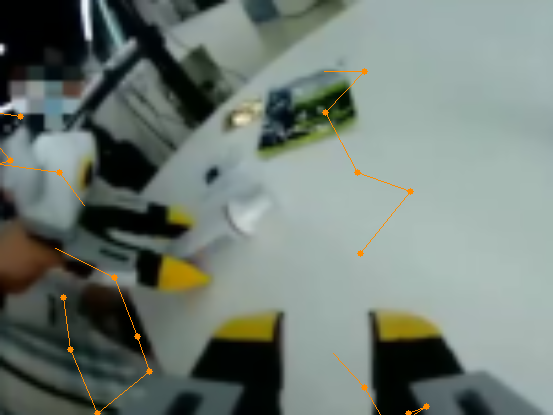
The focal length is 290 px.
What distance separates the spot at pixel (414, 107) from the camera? approximately 24.9 cm
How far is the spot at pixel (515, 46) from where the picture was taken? approximately 22.3 cm
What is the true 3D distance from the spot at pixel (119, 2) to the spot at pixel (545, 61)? approximately 78.1 cm
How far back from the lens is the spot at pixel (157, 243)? approximately 32.5 cm
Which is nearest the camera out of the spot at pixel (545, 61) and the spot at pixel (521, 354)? the spot at pixel (521, 354)
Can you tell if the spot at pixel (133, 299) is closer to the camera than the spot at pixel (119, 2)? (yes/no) yes
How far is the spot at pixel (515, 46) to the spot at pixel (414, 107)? approximately 19.8 cm
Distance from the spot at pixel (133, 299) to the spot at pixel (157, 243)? approximately 7.5 cm
